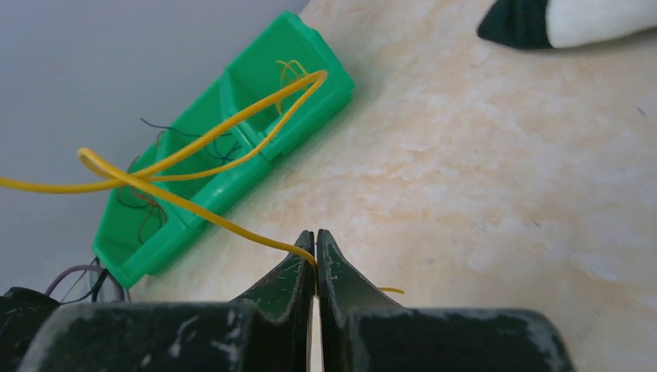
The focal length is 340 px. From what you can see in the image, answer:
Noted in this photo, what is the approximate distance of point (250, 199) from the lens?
1.303 feet

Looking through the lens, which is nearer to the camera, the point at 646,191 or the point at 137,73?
the point at 646,191

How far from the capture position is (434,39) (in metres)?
0.35

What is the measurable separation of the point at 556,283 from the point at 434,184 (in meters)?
0.10

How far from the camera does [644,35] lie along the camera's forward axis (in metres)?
0.21

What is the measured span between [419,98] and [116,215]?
0.42 metres

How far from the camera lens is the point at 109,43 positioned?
554 mm

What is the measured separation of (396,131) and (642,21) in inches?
6.59

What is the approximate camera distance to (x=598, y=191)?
18.0cm

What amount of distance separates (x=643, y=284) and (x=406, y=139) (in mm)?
180

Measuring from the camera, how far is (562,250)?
0.17 meters

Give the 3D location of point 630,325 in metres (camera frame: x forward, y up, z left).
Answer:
(0.145, -0.060, -0.129)

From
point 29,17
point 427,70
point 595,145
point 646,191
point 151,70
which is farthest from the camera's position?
point 151,70

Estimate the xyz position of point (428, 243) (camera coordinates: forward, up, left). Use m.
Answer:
(0.226, -0.038, -0.066)

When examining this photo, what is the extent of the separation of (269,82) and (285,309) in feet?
1.44

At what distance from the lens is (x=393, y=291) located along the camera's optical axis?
22.2cm

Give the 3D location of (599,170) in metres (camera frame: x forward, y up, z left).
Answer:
(0.186, 0.008, -0.148)

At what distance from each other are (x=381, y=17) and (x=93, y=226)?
593 mm

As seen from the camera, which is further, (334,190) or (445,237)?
(334,190)

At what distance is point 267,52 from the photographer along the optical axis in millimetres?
454

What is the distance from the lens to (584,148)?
197mm

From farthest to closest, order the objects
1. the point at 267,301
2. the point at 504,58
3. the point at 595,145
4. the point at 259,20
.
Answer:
the point at 259,20, the point at 504,58, the point at 595,145, the point at 267,301

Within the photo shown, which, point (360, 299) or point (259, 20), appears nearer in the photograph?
point (360, 299)
